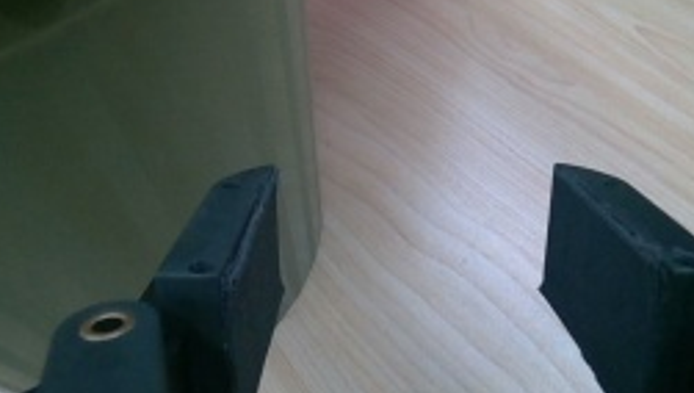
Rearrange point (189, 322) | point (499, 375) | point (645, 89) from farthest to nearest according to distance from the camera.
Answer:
point (645, 89)
point (499, 375)
point (189, 322)

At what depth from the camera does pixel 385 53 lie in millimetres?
332

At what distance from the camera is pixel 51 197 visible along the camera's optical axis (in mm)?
136

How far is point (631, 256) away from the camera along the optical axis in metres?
0.08

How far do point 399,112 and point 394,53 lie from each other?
44 mm

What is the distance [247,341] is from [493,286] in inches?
7.24

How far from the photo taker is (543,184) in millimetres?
272

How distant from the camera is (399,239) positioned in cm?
26.4

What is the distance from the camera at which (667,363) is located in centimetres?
7.3

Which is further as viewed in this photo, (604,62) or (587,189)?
(604,62)

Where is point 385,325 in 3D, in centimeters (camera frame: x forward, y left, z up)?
(24.2, -1.6, -5.1)

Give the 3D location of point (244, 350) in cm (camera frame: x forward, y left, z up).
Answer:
(7.7, 1.3, -1.9)

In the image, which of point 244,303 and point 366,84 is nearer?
point 244,303

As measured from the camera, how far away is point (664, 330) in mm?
71

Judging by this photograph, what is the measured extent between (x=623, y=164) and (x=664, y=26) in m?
0.11

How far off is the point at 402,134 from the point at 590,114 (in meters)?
0.09

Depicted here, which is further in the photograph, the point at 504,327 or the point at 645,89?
the point at 645,89

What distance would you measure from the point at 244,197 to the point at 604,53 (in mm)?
285

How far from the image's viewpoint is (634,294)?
0.247 ft

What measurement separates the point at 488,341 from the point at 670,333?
0.17 m

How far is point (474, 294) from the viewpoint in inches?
9.64

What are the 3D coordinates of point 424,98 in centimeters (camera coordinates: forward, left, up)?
(31.0, -4.0, 5.1)

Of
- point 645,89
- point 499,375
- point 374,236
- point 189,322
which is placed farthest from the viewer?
point 645,89
